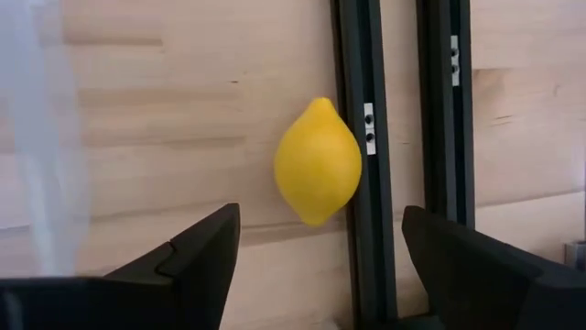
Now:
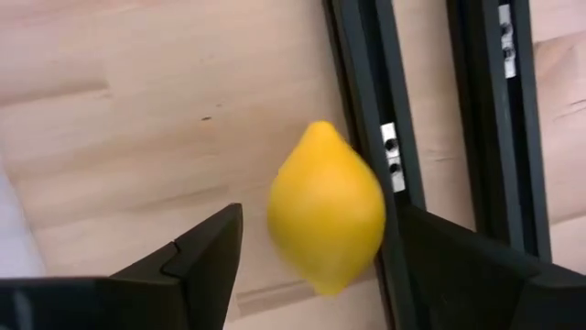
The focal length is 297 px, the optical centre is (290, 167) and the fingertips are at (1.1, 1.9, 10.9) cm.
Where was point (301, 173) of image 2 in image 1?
[303, 134]
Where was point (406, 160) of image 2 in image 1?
[378, 136]
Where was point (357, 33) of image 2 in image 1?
[354, 38]
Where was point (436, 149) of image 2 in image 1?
[401, 135]
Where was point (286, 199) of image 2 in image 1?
[289, 153]
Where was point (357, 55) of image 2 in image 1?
[353, 53]
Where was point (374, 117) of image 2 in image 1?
[360, 100]
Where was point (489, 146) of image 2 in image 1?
[438, 136]
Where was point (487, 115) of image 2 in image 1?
[438, 112]
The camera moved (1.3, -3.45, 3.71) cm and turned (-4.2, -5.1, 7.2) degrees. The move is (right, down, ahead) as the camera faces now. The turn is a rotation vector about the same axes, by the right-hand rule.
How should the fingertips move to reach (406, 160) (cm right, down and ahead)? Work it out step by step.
Match in image 1: (378, 136)
Lens distortion: small
Without the rotation = (378, 136) rotated by (4.2, 5.1, -7.2) degrees = (403, 100)
Parallax in y = 100 - 160 = -60 px
Pixels from centre = 100 - 167 = -67 px
Depth = (focal length * move down - pixels from centre * move ahead) / parallax = (297 * (-3.45) - (-67) * 3.71) / (-60) = (-1024.65 - (-248.57)) / (-60) = -776.08 / (-60) = 12.9 cm
Right of the camera = (x - centre x) * depth / focal length = (406 - 290) * 12.9 / 297 = 5.0 cm
Down from the camera = (y - centre y) * depth / focal length = (160 - 167) * 12.9 / 297 = -0.3 cm
Offset = (right, down, depth) - fingertips = (5.0, -0.3, 12.9) - (1.1, 1.9, 10.9) = (3.9, -2.2, 2.0) cm
Between the fingers? no
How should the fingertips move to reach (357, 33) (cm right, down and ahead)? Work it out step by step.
Match in image 1: (354, 38)
Lens distortion: small
Without the rotation = (354, 38) rotated by (4.2, 5.1, -7.2) degrees = (366, -1)
Parallax in y = -1 - 33 = -34 px
Pixels from centre = -1 - 167 = -168 px
Depth = (focal length * move down - pixels from centre * move ahead) / parallax = (297 * (-3.45) - (-168) * 3.71) / (-34) = (-1024.65 - (-623.28)) / (-34) = -401.37 / (-34) = 11.8 cm
Right of the camera = (x - centre x) * depth / focal length = (357 - 290) * 11.8 / 297 = 2.7 cm
Down from the camera = (y - centre y) * depth / focal length = (33 - 167) * 11.8 / 297 = -5.3 cm
Offset = (right, down, depth) - fingertips = (2.7, -5.3, 11.8) - (1.1, 1.9, 10.9) = (1.6, -7.2, 0.9) cm
Between the fingers? no
